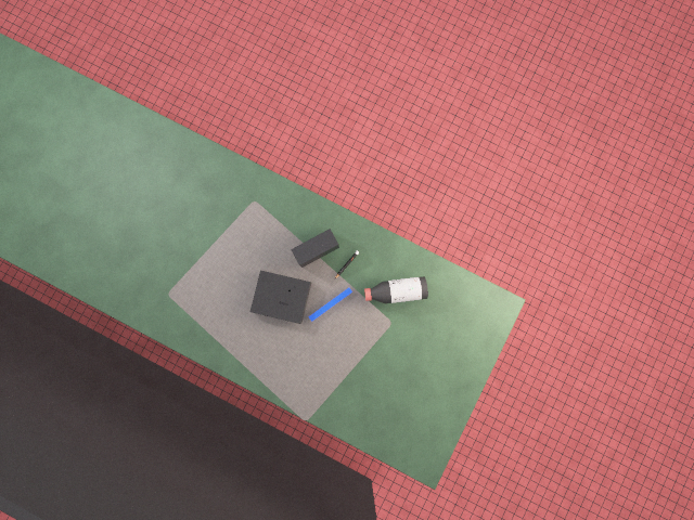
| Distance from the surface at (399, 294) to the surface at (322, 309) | 19.3 centimeters |
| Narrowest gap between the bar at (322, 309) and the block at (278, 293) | 1.3 centimeters |
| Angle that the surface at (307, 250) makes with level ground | 0° |
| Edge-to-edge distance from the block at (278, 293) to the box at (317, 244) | 3.1 centimeters |
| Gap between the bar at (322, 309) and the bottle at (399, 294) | 3.0 centimeters |
